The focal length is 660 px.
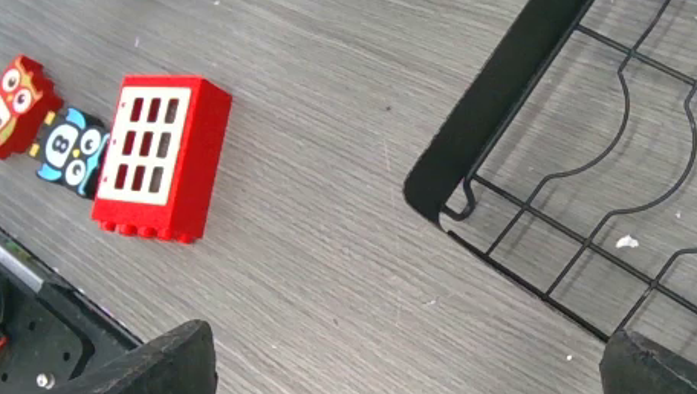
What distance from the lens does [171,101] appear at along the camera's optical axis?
1.395 ft

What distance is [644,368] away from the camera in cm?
11.5

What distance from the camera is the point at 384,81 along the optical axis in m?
0.399

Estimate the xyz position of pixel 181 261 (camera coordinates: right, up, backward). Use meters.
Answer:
(-0.105, -0.043, -0.433)

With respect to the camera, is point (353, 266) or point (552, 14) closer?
point (552, 14)

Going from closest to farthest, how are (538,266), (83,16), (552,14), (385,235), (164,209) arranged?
1. (552,14)
2. (538,266)
3. (385,235)
4. (164,209)
5. (83,16)

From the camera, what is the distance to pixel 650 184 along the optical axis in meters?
0.312

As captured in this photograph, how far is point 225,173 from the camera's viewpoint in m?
0.435

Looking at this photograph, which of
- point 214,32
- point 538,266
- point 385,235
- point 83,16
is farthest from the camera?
point 83,16

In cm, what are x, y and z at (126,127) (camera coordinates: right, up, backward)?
(-13.7, 4.2, -43.6)

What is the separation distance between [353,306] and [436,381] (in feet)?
0.210

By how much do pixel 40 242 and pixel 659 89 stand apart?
421mm

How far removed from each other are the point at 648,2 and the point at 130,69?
1.138ft

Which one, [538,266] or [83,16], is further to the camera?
[83,16]

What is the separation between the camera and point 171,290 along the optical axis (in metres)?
0.431

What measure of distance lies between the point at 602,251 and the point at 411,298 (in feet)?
0.342

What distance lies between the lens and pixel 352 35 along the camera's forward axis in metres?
0.417

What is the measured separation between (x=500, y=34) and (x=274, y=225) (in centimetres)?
17.2

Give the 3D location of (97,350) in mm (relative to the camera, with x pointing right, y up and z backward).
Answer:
(-163, -101, -443)

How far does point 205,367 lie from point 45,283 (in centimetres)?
37.9

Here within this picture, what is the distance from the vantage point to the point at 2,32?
22.57 inches

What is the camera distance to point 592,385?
0.301m

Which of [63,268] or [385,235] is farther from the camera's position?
[63,268]
